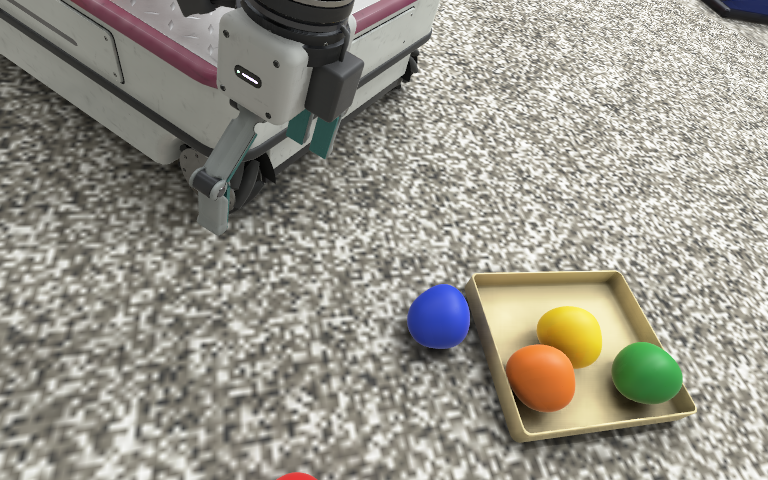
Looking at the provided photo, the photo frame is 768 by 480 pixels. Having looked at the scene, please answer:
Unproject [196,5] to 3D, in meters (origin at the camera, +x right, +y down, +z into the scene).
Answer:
(-0.120, -0.150, 0.288)

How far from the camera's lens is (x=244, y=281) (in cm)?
58.5

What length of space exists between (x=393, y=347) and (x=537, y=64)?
0.904 metres

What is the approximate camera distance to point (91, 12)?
0.481 metres

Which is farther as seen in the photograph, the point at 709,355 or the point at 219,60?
the point at 709,355

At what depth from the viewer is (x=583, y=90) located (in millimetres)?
1124

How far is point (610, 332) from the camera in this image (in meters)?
0.670

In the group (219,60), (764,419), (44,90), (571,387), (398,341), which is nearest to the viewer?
(219,60)

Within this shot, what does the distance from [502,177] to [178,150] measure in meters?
0.548

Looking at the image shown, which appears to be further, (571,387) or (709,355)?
(709,355)

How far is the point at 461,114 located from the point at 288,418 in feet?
2.250

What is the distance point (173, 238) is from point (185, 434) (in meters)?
0.255

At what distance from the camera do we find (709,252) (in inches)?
33.30

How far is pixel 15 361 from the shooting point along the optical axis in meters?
0.468

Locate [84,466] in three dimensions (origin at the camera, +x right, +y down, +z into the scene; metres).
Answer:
(-0.283, 0.214, 0.427)

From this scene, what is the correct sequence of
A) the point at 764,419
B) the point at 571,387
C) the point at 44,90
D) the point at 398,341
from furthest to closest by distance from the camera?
1. the point at 44,90
2. the point at 764,419
3. the point at 398,341
4. the point at 571,387

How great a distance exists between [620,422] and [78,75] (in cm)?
80.9

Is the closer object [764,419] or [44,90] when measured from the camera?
[764,419]

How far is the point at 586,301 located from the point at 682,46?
1.248 metres

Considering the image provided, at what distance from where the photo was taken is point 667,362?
56.1 cm

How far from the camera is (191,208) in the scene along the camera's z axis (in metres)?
0.635

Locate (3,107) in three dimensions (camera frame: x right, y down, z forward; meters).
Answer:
(-0.562, -0.196, 0.667)

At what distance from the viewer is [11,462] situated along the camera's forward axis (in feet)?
1.366
